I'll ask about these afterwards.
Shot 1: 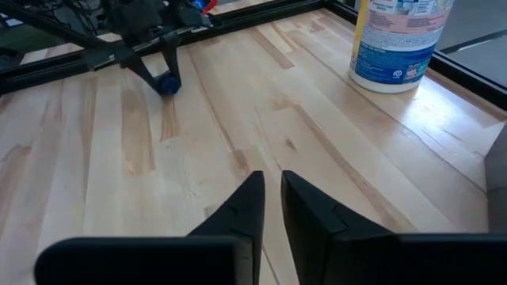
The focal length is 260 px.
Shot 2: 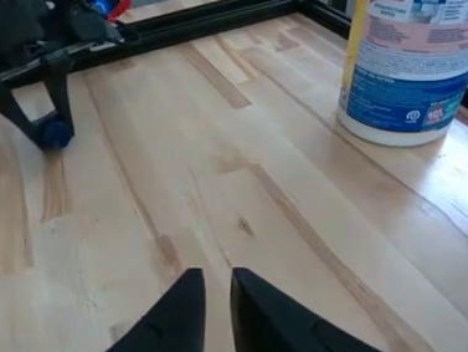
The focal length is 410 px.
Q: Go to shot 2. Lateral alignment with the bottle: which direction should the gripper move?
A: Right
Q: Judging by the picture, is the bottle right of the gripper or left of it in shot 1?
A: Right
